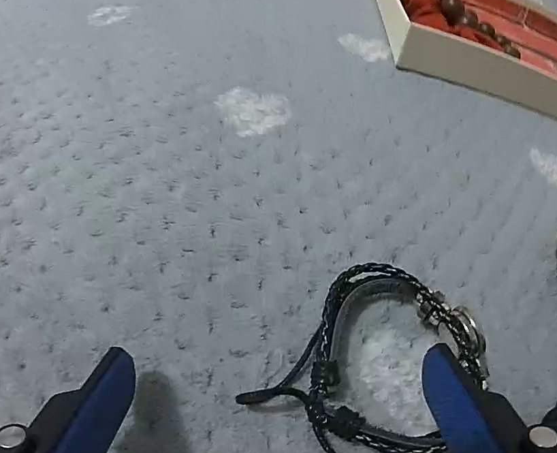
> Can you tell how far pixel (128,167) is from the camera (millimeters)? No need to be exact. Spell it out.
one hundred seventy-four millimetres
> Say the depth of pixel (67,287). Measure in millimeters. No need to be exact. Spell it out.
one hundred thirty-five millimetres
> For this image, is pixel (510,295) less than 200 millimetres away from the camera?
yes
